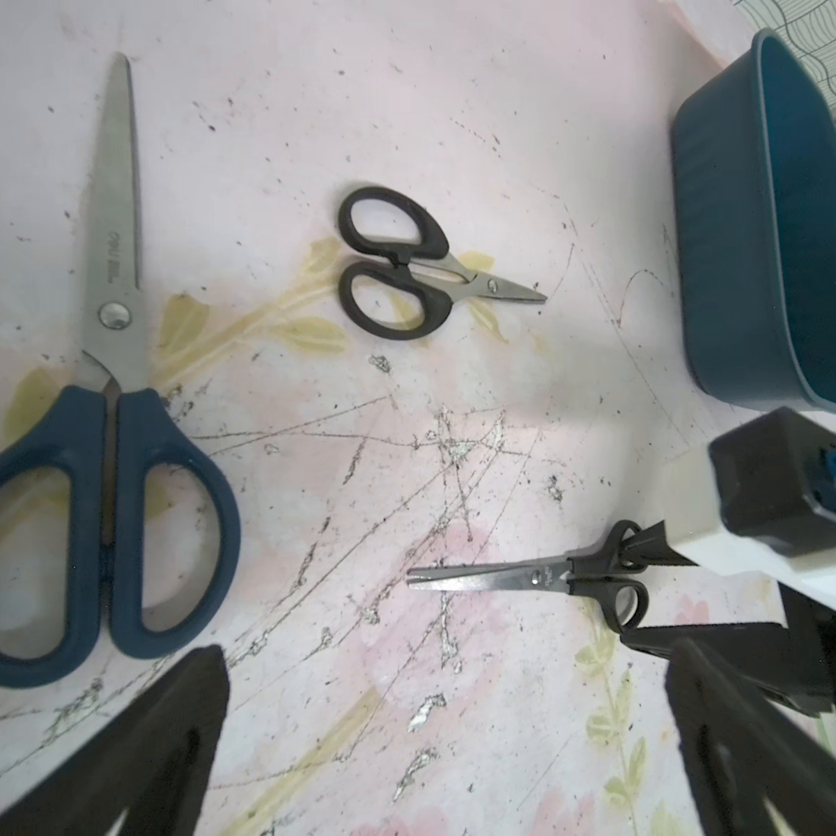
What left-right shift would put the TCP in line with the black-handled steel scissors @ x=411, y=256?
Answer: Left: 0.015 metres
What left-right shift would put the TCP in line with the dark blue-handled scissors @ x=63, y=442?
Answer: Left: 0.100 metres
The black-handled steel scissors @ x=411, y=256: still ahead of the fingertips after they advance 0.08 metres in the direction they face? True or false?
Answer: True
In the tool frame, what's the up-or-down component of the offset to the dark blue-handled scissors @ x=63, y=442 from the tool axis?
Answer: Up: 0.025 metres
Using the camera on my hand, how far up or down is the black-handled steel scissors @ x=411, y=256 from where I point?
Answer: Up: 0.051 metres
